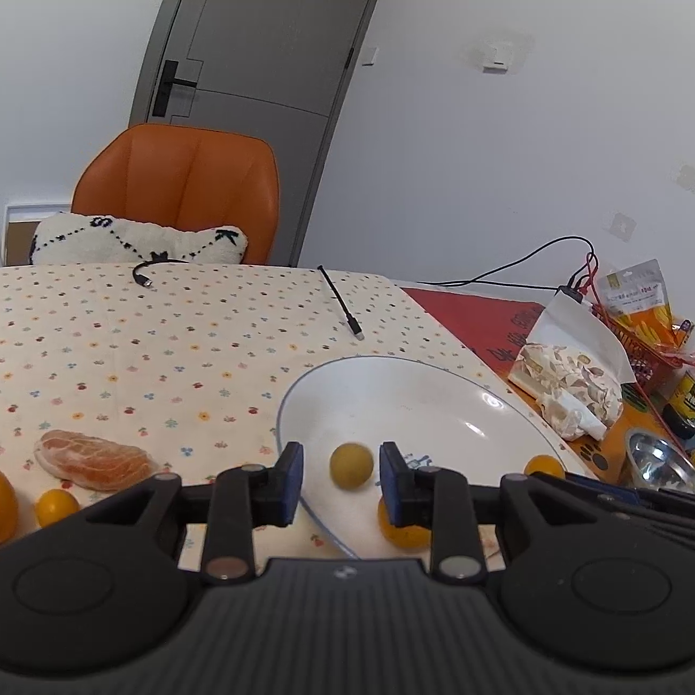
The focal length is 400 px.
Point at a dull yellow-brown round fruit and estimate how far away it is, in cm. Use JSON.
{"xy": [349, 459], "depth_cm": 22.7}
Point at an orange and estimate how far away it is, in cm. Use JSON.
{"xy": [412, 537], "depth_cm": 19.0}
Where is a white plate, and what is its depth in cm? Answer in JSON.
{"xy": [445, 421], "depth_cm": 30.6}
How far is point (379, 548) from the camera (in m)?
0.196
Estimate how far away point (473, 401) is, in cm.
31.0
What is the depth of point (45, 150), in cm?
103.1
